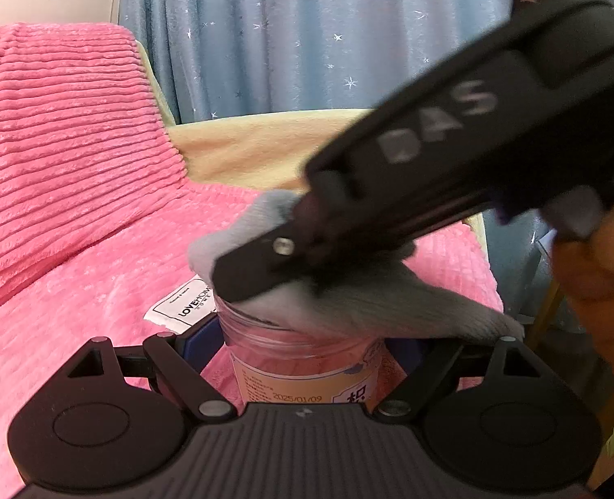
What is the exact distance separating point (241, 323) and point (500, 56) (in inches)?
4.13

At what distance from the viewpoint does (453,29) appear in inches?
17.69

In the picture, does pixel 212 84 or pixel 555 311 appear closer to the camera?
pixel 555 311

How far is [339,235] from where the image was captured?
2.53 inches

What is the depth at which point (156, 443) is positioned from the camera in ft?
0.150

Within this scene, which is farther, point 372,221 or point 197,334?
point 197,334

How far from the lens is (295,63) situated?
1.891ft

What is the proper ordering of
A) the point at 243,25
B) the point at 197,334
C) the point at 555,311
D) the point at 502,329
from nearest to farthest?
1. the point at 502,329
2. the point at 197,334
3. the point at 555,311
4. the point at 243,25

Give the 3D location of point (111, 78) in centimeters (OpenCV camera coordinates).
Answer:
(-37.6, -32.7, 42.3)

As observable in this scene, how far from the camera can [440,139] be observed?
0.149 feet

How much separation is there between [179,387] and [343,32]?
700 mm

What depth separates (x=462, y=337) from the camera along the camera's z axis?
3.46 inches

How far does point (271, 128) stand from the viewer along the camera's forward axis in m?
0.511

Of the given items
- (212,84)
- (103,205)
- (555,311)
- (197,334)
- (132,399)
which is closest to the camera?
(132,399)

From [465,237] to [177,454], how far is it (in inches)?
17.70

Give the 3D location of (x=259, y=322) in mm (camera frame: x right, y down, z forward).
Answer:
(-16, 25, 101)

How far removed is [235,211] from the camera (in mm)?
473

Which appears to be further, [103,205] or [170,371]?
[103,205]

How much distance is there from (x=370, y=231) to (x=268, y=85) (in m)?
0.698

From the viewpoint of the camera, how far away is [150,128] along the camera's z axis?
525 mm

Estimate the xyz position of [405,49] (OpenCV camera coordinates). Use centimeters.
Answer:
(20.5, -41.7, 50.9)

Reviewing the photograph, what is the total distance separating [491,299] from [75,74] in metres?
0.701

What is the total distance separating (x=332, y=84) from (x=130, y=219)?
495mm
